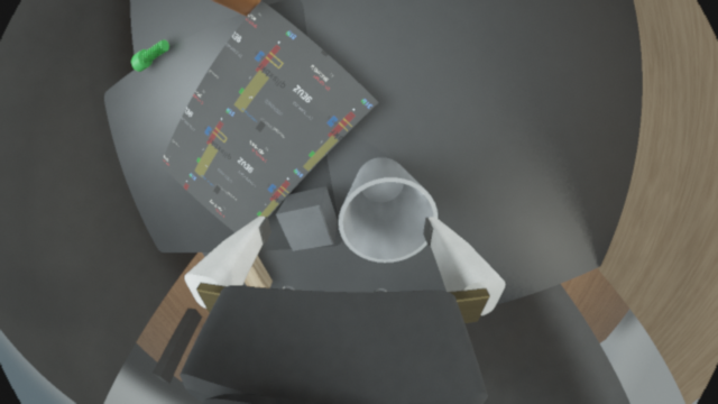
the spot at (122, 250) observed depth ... 39.7 cm
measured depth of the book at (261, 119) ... 21.1 cm
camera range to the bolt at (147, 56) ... 16.8 cm
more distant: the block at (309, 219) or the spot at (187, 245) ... the spot at (187, 245)
